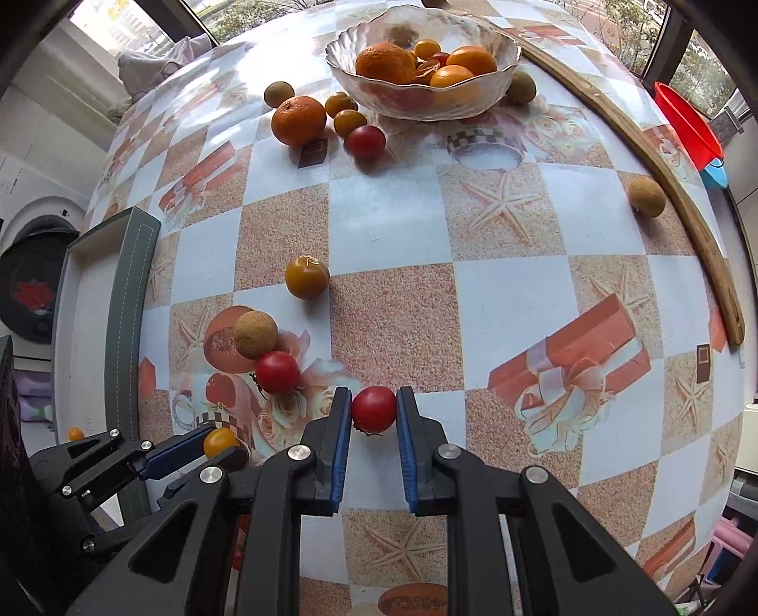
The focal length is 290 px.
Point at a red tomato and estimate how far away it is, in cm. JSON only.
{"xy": [373, 409], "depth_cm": 11.0}
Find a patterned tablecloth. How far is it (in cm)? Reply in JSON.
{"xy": [512, 303], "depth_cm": 13.2}
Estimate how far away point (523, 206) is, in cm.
13.7
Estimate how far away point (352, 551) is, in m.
0.13
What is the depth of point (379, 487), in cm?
13.3
